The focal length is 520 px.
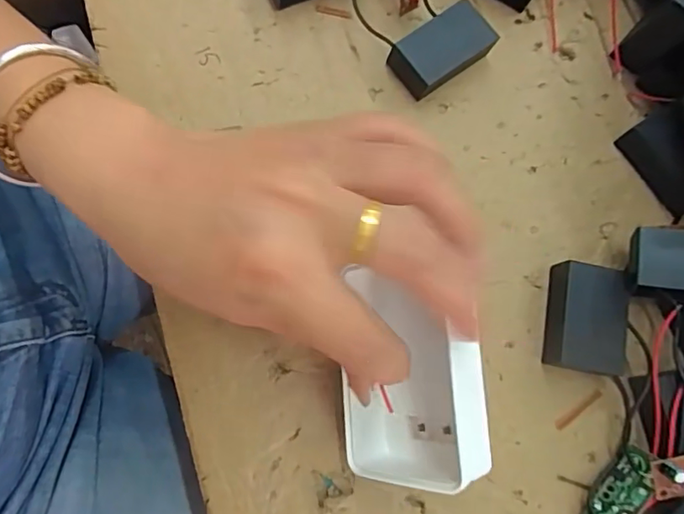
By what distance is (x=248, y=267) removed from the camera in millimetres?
149

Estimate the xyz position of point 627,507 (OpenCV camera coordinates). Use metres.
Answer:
(0.117, 0.105, 0.240)

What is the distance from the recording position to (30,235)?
1.174 ft

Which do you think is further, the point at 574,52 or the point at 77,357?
the point at 77,357

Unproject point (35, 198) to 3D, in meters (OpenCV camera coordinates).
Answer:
(-0.234, -0.044, 0.367)

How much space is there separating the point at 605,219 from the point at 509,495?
5.57 inches

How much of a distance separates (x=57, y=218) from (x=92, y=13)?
0.172m

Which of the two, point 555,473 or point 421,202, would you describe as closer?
point 421,202

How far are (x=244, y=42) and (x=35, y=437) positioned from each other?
29.9 cm

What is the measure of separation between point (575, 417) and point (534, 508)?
0.147ft

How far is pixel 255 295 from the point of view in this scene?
6.10 inches

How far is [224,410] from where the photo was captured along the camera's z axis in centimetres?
23.5

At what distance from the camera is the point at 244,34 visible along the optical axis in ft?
0.894

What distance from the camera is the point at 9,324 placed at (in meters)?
0.303

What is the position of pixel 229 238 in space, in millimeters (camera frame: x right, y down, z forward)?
(-34, -5, 149)

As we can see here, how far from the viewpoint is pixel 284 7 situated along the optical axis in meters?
0.277

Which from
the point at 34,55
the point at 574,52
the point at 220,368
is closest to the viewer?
the point at 34,55

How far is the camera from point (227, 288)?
0.158m

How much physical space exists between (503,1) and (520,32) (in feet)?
0.063

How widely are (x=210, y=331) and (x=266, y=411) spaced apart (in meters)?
0.045

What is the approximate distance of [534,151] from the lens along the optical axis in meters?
0.285

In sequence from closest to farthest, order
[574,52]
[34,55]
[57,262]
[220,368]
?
[34,55], [220,368], [574,52], [57,262]

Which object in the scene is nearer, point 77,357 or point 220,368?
point 220,368
